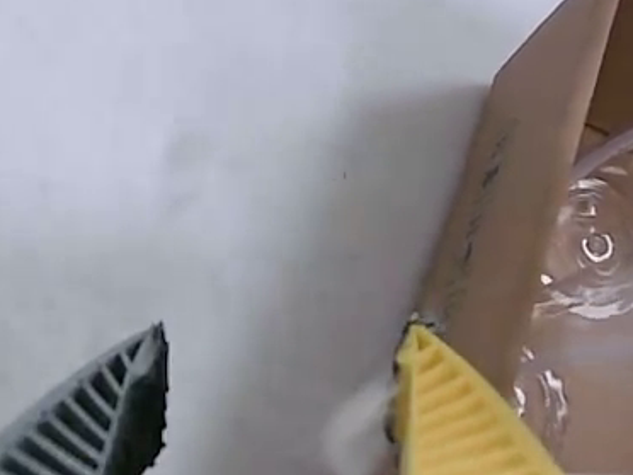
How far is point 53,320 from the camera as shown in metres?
0.171

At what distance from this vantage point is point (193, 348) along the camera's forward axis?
0.581 ft

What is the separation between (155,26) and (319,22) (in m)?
0.046

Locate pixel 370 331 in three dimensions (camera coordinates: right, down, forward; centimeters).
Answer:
(1.3, 2.3, 19.0)

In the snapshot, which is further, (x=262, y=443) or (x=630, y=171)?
(x=630, y=171)

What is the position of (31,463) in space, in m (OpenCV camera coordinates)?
(-0.035, 0.028, 0.091)

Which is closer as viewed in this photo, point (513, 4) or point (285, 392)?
point (285, 392)

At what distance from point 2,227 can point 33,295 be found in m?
0.018

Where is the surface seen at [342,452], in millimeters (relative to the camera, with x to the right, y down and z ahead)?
(6, 49, 179)

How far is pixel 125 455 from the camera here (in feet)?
0.331

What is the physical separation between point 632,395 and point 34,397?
0.148m

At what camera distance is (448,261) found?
190mm

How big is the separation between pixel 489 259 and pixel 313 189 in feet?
0.174

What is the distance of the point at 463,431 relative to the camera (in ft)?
0.392

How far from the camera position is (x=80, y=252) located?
0.178m

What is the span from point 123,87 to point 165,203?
0.111ft

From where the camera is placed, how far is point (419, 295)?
0.197 m

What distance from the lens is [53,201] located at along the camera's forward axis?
7.10 inches

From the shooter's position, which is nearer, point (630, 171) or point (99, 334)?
point (99, 334)

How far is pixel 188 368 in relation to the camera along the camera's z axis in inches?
6.91
